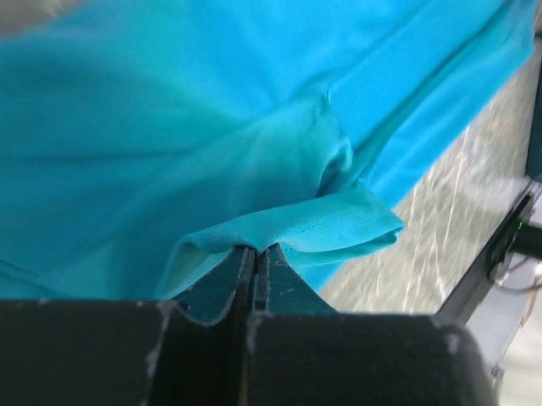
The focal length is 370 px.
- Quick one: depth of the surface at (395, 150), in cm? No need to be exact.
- 31 centimeters.
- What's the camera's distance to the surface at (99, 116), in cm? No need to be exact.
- 15 centimeters.
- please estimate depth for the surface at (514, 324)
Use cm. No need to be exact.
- 96 centimeters.
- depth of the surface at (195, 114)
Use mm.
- 178 millimeters.
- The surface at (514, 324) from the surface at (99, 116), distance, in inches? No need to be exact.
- 45 inches.
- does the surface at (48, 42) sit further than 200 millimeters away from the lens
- No.
